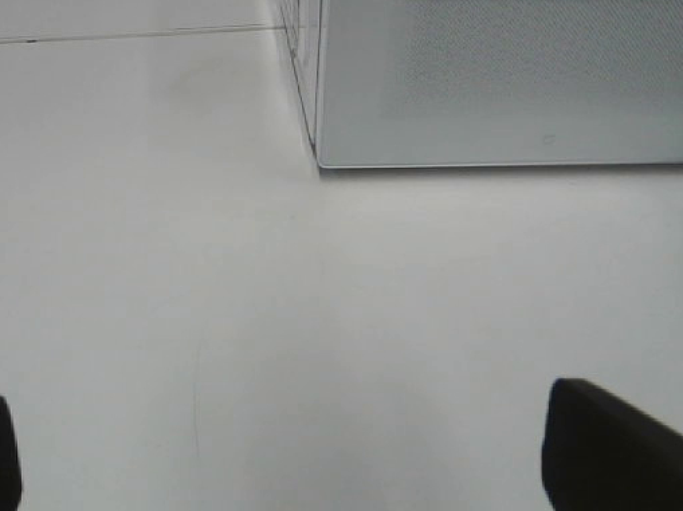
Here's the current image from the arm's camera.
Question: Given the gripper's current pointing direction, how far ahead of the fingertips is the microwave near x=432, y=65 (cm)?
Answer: Around 38.4 cm to go.

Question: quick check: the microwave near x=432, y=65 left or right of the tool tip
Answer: Right for the microwave near x=432, y=65.

